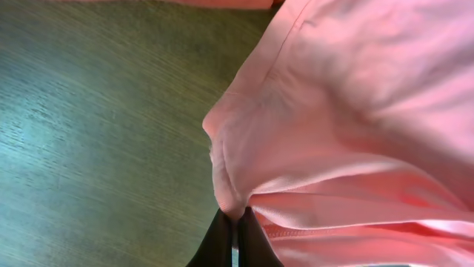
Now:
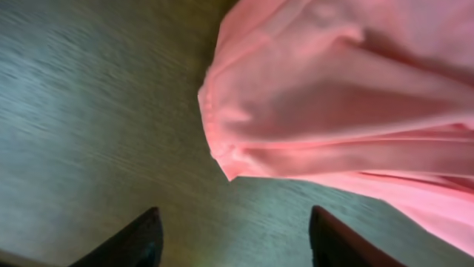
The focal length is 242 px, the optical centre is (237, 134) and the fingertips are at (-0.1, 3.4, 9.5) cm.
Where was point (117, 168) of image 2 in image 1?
[129, 200]
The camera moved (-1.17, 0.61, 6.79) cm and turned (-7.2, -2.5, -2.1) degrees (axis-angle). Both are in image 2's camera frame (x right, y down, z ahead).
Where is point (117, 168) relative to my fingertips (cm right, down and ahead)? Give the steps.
Match in image 1: (129, 200)
Lens distortion: small
Without the rotation = (129, 200) rotated by (7.2, 2.5, 2.1) degrees = (142, 164)
Parallax in x = 142 − 117 = 25 px
Pixels from centre = 142 − 237 = -95 px
Depth = (focal length × move right − pixels from centre × move ahead) ÷ parallax = (242 × (-1.17) − (-95) × 6.79) ÷ 25 = (-283.14 − (-645.05)) ÷ 25 = 361.91 ÷ 25 = 14.5 cm
Right of the camera = (x − centre x) × depth ÷ focal length = (117 − 237) × 14.5 ÷ 242 = -7.2 cm
Down from the camera = (y − centre y) × depth ÷ focal length = (168 − 134) × 14.5 ÷ 242 = 2.0 cm
From the fingertips = (right, down, depth) − fingertips = (-7.2, 2.0, 14.5) − (-0.1, 3.4, 9.5) = (-7.1, -1.4, 5.0) cm
Between the fingers? no
